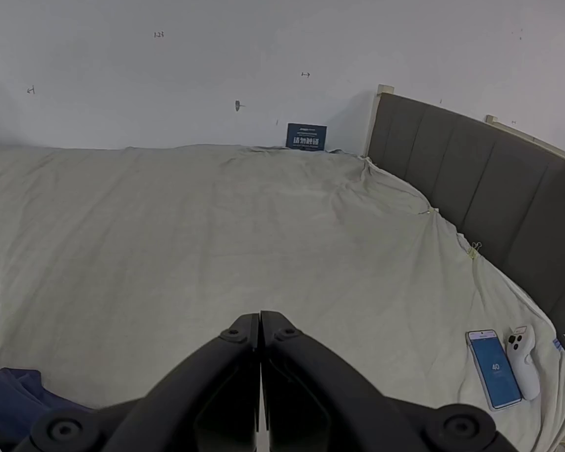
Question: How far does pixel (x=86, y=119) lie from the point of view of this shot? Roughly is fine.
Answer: Depth: 0.93 metres.

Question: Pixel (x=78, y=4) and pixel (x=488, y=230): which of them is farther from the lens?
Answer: It would be pixel (x=78, y=4).

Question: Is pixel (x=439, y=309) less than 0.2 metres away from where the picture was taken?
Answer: No.

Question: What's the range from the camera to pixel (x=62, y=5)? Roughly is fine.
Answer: That's 0.64 metres.

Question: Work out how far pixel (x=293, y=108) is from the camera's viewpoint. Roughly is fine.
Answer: Maybe 1.09 metres.

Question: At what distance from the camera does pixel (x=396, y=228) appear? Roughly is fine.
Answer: Looks like 0.64 metres.

